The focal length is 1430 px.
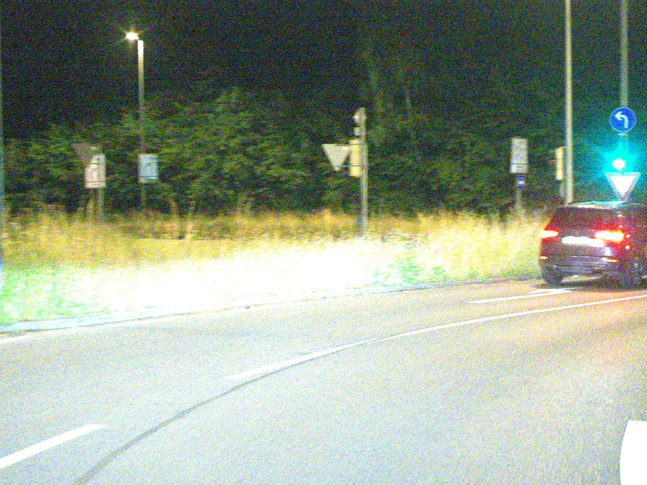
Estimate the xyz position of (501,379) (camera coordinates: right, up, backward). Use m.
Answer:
(1.62, -1.24, -13.13)

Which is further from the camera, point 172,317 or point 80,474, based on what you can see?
point 172,317

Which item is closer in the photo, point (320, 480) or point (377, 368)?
point (320, 480)

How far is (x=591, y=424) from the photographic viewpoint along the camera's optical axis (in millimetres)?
10536

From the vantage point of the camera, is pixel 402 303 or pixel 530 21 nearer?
pixel 402 303

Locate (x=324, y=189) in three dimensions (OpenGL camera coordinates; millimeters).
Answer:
(49, 2660, -73038)

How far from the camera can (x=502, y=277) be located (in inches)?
1062

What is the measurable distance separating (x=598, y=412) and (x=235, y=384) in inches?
120

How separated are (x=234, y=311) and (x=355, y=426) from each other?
918 cm

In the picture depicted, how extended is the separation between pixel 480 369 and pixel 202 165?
63475mm

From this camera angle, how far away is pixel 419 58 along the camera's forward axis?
6722 cm

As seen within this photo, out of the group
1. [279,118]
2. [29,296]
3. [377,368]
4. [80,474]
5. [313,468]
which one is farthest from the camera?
[279,118]

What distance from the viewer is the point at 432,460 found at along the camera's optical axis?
8.96m

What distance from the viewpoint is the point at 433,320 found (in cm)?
1884

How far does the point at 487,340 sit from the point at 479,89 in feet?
174

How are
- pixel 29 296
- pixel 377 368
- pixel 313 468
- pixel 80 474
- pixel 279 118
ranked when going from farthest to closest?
pixel 279 118 → pixel 29 296 → pixel 377 368 → pixel 313 468 → pixel 80 474

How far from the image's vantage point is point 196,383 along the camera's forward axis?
12.2m

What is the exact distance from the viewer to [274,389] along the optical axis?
11.9 meters

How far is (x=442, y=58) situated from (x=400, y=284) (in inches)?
1884

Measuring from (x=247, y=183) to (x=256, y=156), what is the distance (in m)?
1.51

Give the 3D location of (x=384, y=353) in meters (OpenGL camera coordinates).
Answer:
(0.63, -1.15, -14.88)

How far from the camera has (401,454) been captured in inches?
357

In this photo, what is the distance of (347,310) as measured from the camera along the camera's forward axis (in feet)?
65.9
